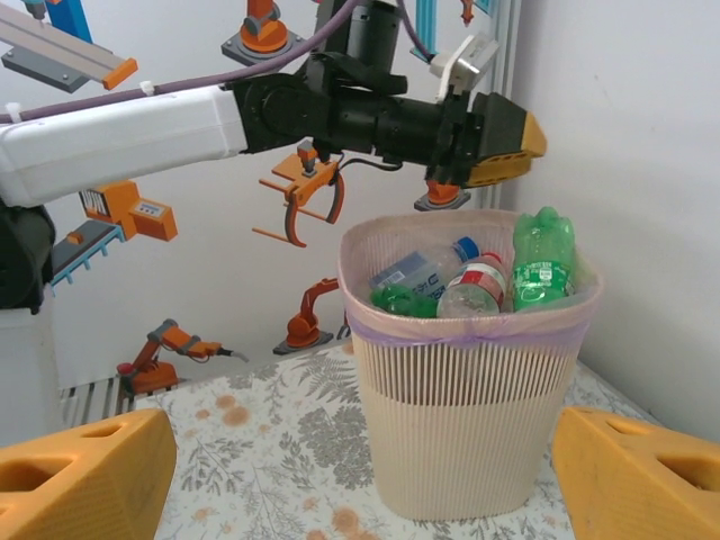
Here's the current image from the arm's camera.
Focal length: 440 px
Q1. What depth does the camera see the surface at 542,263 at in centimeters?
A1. ~43.1 cm

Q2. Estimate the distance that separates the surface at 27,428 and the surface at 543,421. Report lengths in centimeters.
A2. ~48.3 cm

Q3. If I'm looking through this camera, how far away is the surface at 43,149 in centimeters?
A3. ~30.4 cm

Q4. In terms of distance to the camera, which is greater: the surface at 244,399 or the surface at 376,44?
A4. The surface at 244,399

